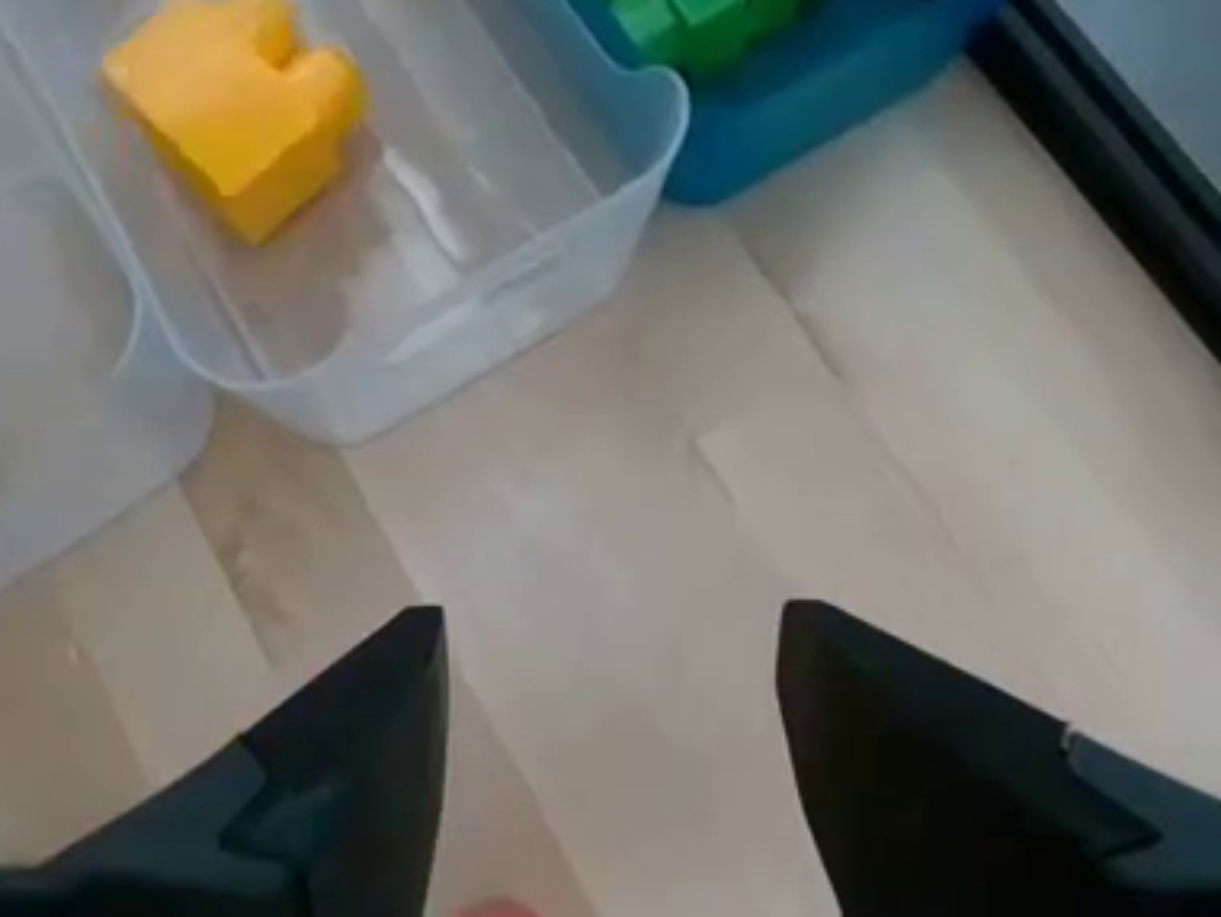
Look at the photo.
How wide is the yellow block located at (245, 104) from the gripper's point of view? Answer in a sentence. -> Side to side, the width of the yellow block located at (245, 104) is about 7.4 centimetres.
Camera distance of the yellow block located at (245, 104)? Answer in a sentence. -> The yellow block located at (245, 104) has a depth from the camera of 30.6 centimetres.
